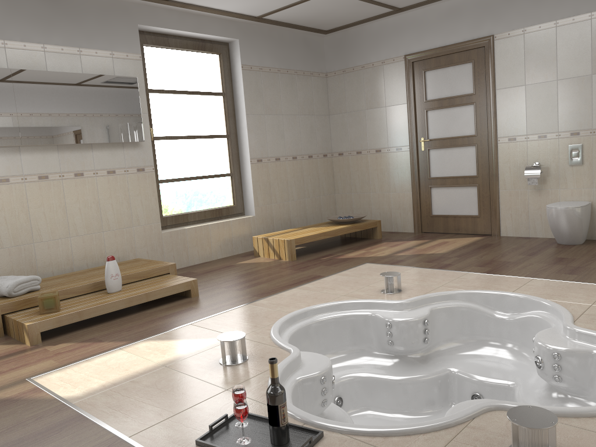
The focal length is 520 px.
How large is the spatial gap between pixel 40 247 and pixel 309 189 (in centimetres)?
343

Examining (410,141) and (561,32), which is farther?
(410,141)

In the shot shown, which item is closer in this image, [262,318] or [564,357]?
[564,357]

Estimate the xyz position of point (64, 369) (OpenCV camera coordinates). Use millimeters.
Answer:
(-1244, 781, 2754)

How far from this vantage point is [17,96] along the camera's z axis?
13.4 ft

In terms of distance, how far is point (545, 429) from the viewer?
1.58 m

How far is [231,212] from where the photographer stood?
237 inches

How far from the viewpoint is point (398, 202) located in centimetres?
647

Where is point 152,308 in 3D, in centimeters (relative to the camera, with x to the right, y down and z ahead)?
(-109, 63, 386)

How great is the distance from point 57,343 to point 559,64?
16.3ft

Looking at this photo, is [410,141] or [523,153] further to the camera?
[410,141]

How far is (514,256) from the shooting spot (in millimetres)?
4595

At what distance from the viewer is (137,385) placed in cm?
248

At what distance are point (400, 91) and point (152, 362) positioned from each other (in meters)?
4.65

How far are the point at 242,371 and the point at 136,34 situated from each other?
3690mm

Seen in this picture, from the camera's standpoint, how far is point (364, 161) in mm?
6736

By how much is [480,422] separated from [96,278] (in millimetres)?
3116

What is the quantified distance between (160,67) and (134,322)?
2929mm

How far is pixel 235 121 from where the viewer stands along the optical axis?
605cm

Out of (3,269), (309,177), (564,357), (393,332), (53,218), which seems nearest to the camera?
(564,357)

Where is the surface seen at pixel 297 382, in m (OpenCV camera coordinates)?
(0.00, 0.77, 2.51)

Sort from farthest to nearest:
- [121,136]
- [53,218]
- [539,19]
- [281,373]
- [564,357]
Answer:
1. [539,19]
2. [121,136]
3. [53,218]
4. [564,357]
5. [281,373]

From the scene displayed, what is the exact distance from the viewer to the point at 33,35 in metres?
4.24
